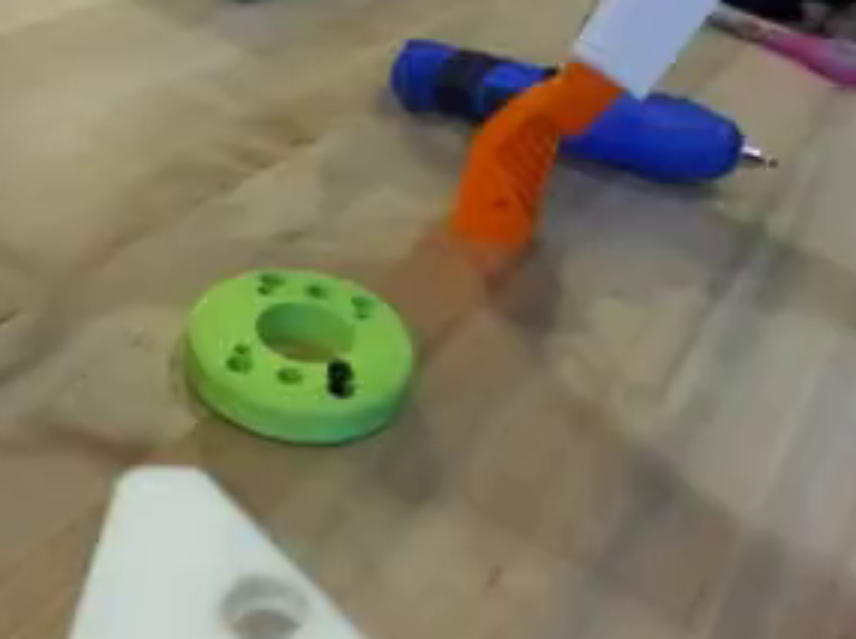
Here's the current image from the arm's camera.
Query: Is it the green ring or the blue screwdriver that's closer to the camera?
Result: green ring
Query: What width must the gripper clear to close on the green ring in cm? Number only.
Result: 8.6
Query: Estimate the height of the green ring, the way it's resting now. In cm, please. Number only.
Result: 2.5
